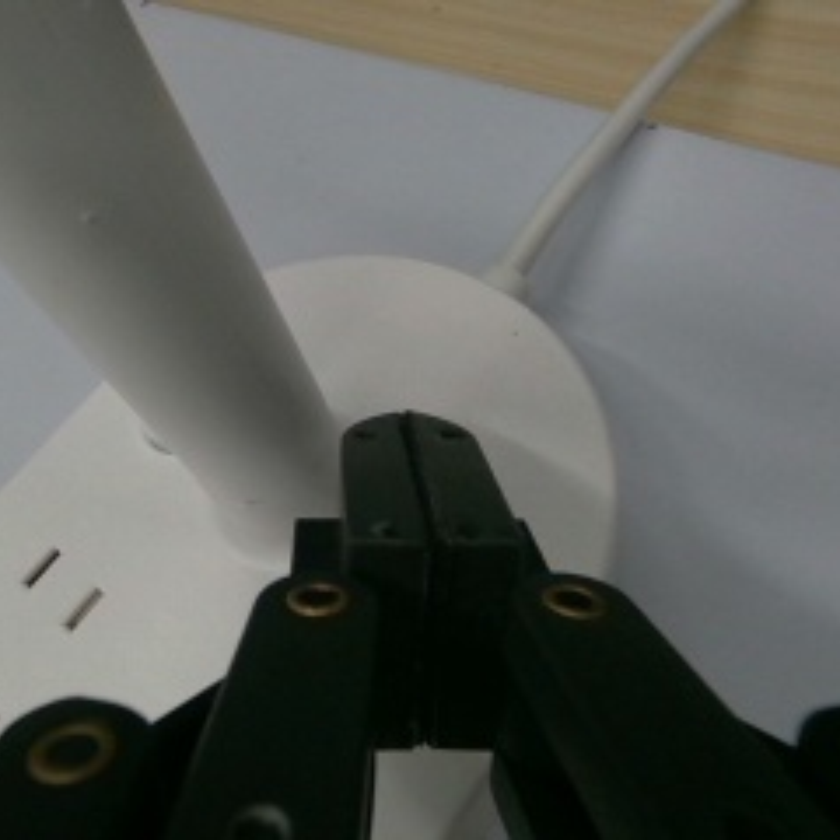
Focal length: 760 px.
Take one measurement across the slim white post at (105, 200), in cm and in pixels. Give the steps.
Real span ≈ 2.0 cm
Opposite edges: (19, 279), (183, 131)
Span in the image = sqrt((183 - 19)^2 + (279 - 131)^2) = 221 px
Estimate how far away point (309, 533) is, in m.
0.087
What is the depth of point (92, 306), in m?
0.073
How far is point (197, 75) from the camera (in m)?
0.251
